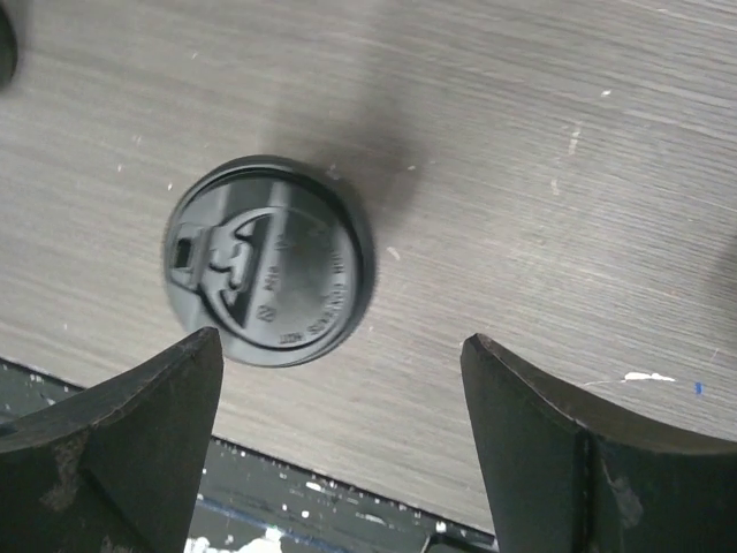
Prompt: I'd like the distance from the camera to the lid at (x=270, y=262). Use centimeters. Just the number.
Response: 19.8

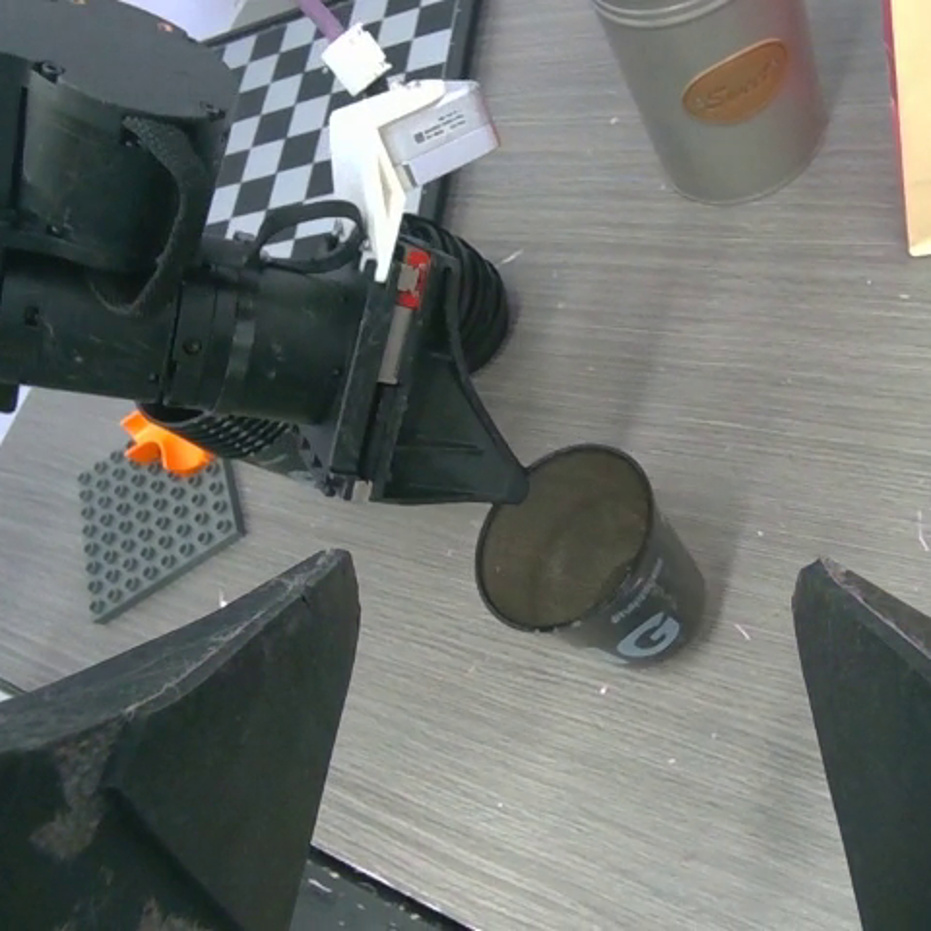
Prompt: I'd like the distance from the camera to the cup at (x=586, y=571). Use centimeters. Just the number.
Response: 40.8

